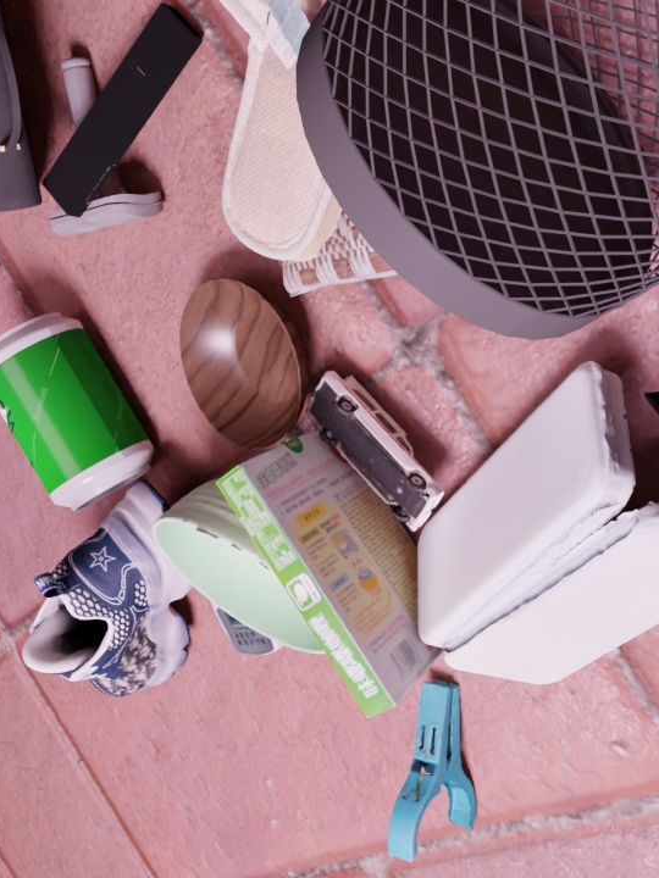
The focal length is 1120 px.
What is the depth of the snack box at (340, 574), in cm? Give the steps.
Opposite edges: (269, 449), (418, 680)
Real size across the line of sight: about 17.4 cm
Apparent size = sqrt((418 - 269)^2 + (680 - 449)^2) = 275 px
Distance from the camera = focal length * real size / apparent size = 1120 * 17.4 / 275 = 70.9 cm
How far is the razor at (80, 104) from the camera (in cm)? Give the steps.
Opposite edges: (86, 58), (71, 236)
Real size across the line of sight: about 12.5 cm
Apparent size = sqrt((86 - 71)^2 + (236 - 58)^2) = 179 px
Distance from the camera = focal length * real size / apparent size = 1120 * 12.5 / 179 = 78.2 cm
